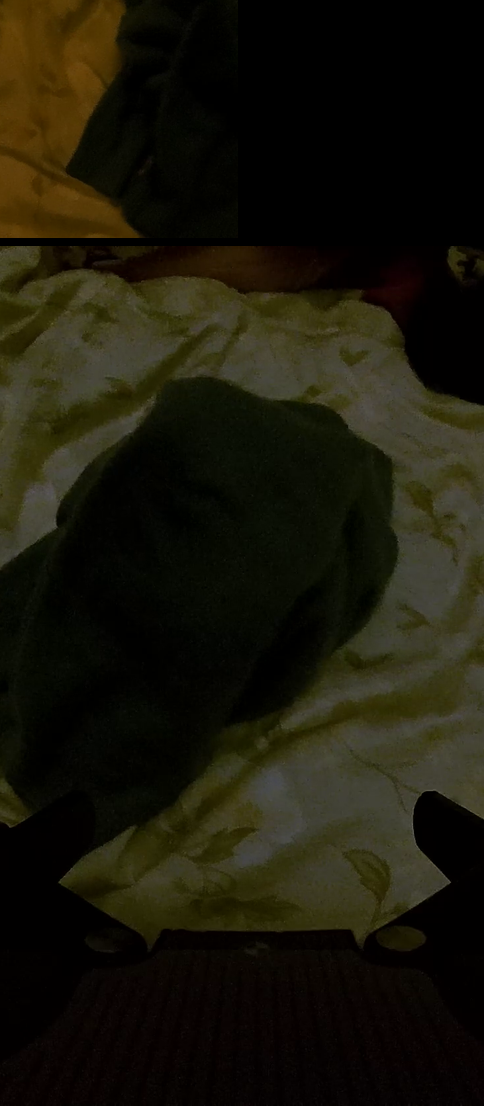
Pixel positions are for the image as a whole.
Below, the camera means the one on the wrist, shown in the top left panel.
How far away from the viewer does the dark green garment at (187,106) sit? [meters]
0.230
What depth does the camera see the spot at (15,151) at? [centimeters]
28.3
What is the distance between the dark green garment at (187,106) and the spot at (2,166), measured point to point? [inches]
7.3
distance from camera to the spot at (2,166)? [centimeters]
27.6
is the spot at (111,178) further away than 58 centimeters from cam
nope
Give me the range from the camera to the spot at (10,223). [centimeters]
25.2
